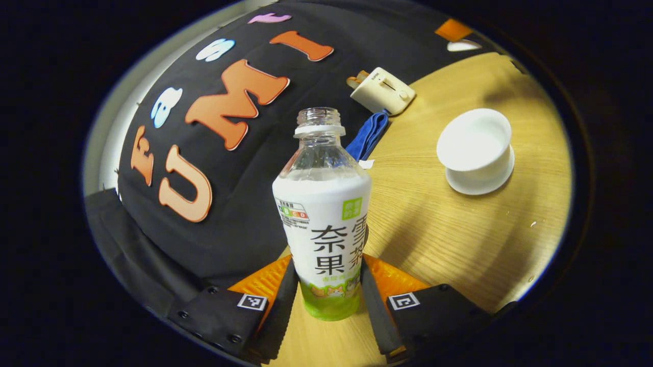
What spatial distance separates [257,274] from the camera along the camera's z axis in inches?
3.76

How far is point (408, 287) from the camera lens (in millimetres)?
74

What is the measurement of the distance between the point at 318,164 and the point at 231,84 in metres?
0.65

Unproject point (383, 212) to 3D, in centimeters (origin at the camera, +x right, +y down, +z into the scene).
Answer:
(9.1, 4.6, 24.3)

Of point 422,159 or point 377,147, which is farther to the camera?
point 377,147

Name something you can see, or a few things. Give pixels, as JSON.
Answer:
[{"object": "white teacup", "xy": [474, 140]}, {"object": "uncapped water bottle", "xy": [322, 214]}]

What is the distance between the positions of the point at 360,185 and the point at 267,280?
0.309 ft

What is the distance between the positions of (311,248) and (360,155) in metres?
0.41

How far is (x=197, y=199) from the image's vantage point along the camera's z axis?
0.50m

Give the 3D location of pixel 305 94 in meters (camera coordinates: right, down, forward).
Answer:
(-0.075, -0.387, 0.502)

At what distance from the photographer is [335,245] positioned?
0.275 ft

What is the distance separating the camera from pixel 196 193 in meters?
0.49

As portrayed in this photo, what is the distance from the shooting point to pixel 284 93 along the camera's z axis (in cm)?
48.2

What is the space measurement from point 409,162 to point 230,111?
1.936ft

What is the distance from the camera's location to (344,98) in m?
0.54

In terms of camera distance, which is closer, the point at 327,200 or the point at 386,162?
the point at 327,200

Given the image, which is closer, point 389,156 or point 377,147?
point 389,156

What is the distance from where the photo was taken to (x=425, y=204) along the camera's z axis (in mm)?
179
